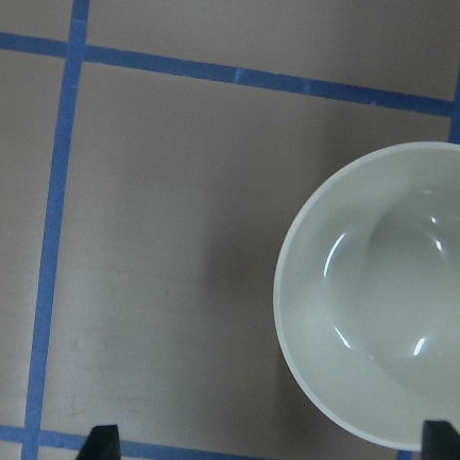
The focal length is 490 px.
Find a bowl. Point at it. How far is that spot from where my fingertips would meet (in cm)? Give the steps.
Where the fingertips would meet: pixel (267, 433), depth ~ 16.0 cm
Bowl: pixel (421, 278), depth ~ 30.9 cm
Ahead = object depth - fingertip depth = 30.9 - 16.0 = 14.9 cm
Right of the fingertips ~ 10.8 cm
Down from the fingertips ~ -4.4 cm
Distance = sqrt(ahead**2 + right**2 + down**2) = sqrt(14.9**2 + 10.8**2 + (-4.4)**2) = 18.9 cm
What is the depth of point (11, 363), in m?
0.308
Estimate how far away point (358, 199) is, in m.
0.291
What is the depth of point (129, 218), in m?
0.302
